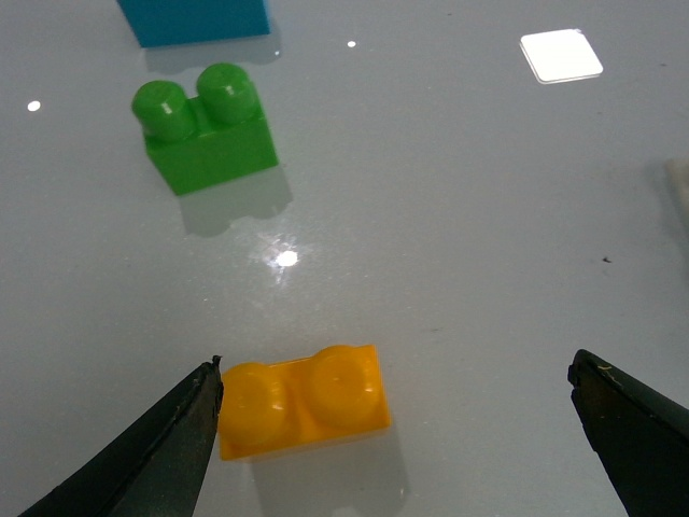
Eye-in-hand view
For my depth test, please say which of the yellow block near (304, 402) and pixel (392, 325) is the farther object. -> pixel (392, 325)
What's the depth of pixel (44, 304) in this frame, in millimetres? -> 226mm
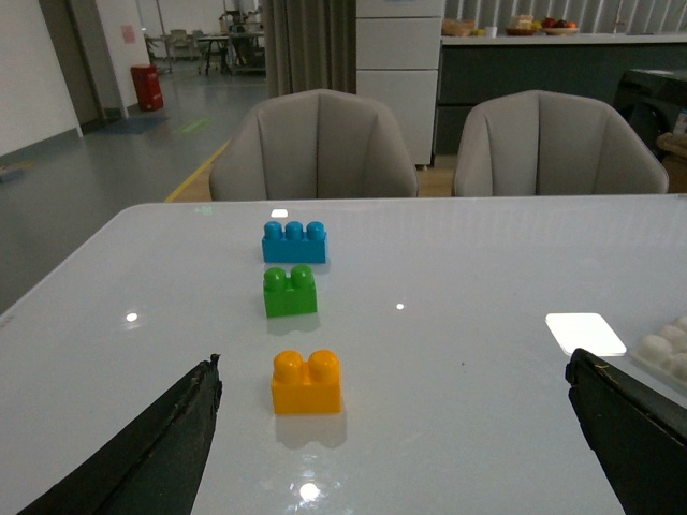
For my depth test, please say which of pixel (125, 431) and the yellow block near (306, 381) is the farther object. -> the yellow block near (306, 381)
What's the depth of pixel (422, 429) in this frame, in millimetres? -> 388mm
